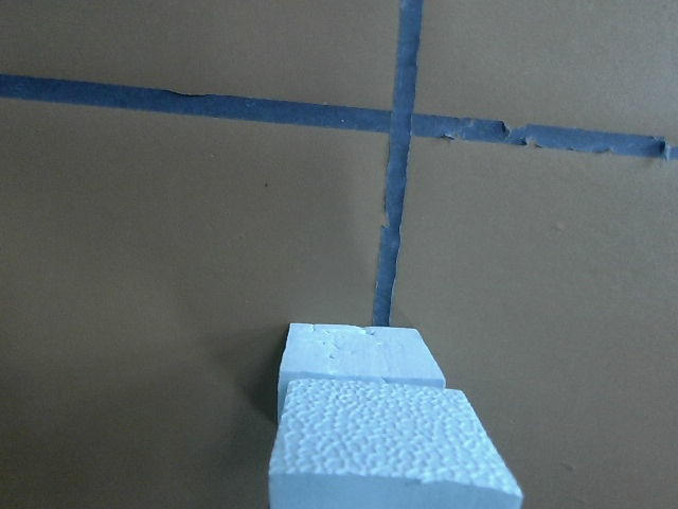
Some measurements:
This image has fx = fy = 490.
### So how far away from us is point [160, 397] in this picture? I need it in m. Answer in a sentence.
From where the picture was taken, point [160, 397] is about 0.235m away.

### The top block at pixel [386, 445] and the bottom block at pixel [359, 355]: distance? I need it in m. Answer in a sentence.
The actual distance between the top block at pixel [386, 445] and the bottom block at pixel [359, 355] is close to 0.065m.

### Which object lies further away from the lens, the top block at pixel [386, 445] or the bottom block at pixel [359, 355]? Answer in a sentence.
In this photo, of the top block at pixel [386, 445] and the bottom block at pixel [359, 355], the more distant one is the bottom block.

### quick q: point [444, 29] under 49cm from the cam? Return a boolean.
true

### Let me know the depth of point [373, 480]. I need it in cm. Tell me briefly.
Measured from the camera, point [373, 480] is 11.9cm away.

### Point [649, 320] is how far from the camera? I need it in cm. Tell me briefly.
The z-distance from the camera to point [649, 320] is 24.3cm.

